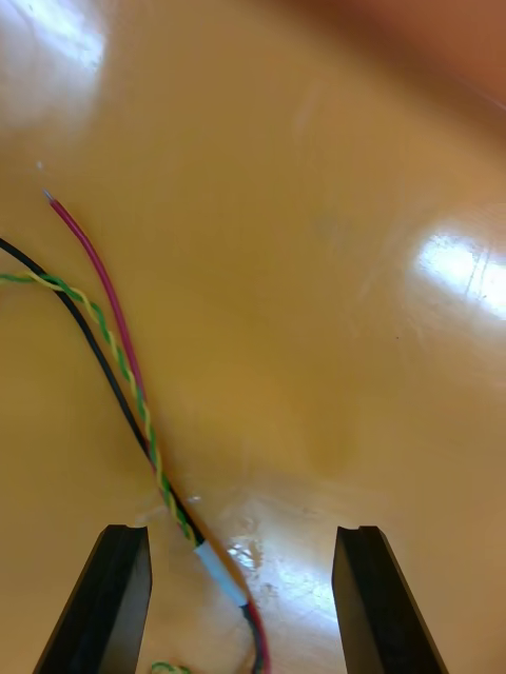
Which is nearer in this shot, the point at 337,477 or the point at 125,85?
the point at 125,85

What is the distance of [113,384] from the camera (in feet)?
0.363

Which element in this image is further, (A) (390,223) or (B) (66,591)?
(B) (66,591)

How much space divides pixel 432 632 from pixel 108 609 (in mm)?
112

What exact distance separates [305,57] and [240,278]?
52 mm

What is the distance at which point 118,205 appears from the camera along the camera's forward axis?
0.328ft

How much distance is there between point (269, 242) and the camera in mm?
103

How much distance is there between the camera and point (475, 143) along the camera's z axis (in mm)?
98

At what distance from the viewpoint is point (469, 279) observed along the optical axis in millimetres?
106

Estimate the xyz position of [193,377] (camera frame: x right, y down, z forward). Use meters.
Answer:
(-0.013, 0.011, 0.111)

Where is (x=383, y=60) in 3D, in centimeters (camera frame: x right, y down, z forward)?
(3.2, -6.3, 9.3)

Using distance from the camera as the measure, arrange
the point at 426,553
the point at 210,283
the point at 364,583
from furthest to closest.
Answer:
the point at 426,553, the point at 210,283, the point at 364,583

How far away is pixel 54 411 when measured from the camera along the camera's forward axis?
0.113 meters

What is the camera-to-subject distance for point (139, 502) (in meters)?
0.120

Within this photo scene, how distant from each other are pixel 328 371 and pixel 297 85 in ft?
0.228

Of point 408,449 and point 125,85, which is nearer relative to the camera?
point 125,85

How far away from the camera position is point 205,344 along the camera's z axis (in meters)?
0.109

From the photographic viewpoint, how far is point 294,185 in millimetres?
100

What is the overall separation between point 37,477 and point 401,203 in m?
0.122

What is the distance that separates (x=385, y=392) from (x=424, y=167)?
5.7 centimetres

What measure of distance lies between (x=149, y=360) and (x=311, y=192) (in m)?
0.059

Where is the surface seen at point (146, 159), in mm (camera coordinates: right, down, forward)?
(-23, -42, 98)

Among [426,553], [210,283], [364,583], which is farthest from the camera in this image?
[426,553]
